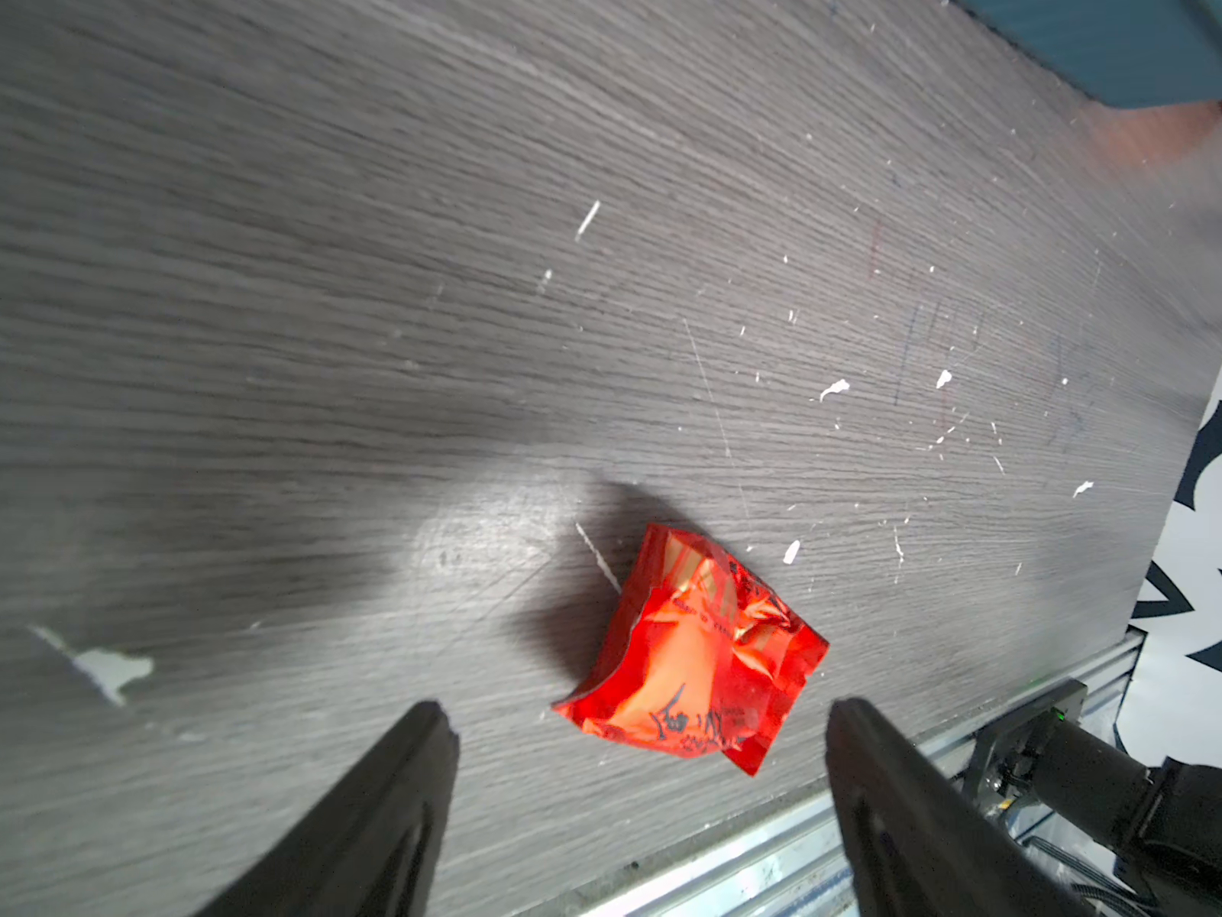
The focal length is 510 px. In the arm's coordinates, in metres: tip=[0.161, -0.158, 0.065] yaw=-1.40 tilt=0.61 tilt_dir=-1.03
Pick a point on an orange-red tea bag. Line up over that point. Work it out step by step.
Orange-red tea bag: pixel (711, 657)
Where the gripper would land: (520, 601)
Error right in the image: about 0.042 m
Error up in the image: about -0.014 m
Image right, in the arm's axes = (cos(yaw), sin(yaw)) = (cos(-1.40), sin(-1.40)) = (0.170, -0.985)
Image up, in the arm's axes = (-sin(yaw), cos(yaw)) = (0.985, 0.170)
Move = error right * image right + error up * image up = 0.042 * (0.170, -0.985) + (-0.014) * (0.985, 0.170) = (-0.007, -0.044) m
New position = tip + move = (0.161, -0.158) + (-0.007, -0.044) = (0.154, -0.202) m
Distance to move = sqrt((-0.007)^2 + (-0.044)^2) = 0.045 m
Already lined up (within 0.02 m)? 0.045 >= 0.02, so no
